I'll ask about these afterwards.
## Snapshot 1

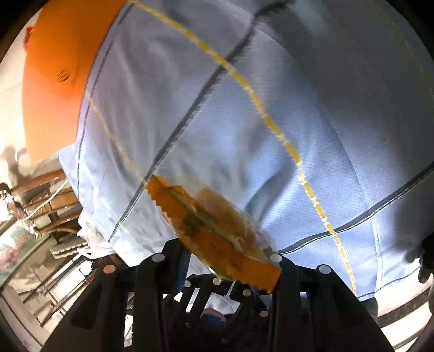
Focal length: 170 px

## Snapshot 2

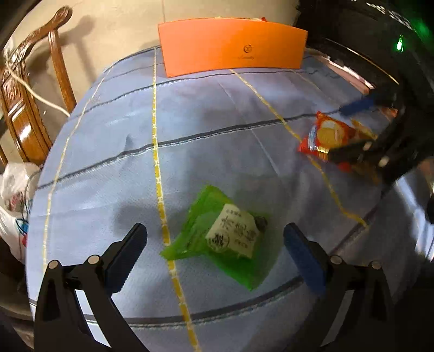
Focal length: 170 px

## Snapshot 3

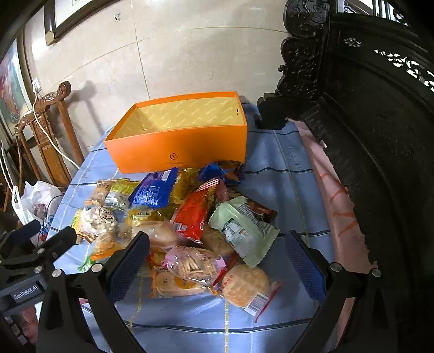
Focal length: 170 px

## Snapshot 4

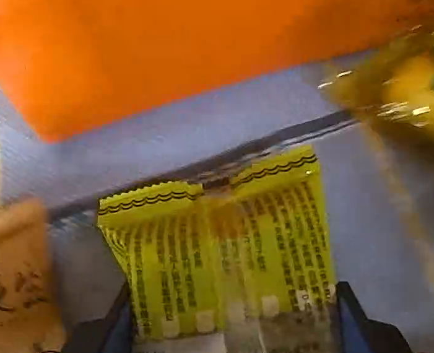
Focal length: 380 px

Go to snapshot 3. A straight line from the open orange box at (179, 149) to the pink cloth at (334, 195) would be 370 mm long.
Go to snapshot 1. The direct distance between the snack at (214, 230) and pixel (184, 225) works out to 16 mm.
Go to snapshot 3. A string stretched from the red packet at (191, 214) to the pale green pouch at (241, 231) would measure 83 mm.
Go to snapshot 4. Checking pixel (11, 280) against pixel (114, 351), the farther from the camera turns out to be pixel (11, 280).
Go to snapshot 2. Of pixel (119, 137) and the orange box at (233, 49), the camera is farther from the orange box at (233, 49).
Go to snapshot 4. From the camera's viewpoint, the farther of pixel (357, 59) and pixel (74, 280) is pixel (357, 59).
